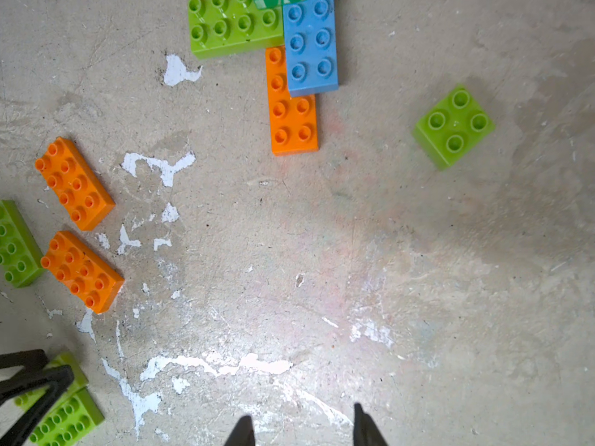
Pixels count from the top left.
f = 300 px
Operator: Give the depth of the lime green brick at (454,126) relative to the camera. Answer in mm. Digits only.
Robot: 175
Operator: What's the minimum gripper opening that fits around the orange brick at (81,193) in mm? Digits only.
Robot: 33
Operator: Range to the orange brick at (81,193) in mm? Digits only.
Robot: 235
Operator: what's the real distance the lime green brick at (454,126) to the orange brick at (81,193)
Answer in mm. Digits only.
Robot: 268
